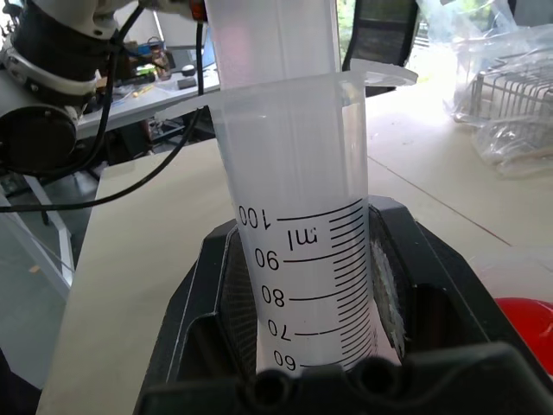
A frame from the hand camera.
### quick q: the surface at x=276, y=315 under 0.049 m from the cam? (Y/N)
N

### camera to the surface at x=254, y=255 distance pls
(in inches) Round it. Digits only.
3

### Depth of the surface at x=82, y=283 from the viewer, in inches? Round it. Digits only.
12

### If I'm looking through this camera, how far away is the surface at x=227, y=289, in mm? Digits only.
67

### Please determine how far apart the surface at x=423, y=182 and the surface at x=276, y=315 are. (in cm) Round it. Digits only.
38

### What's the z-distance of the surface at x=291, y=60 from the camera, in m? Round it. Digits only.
0.07

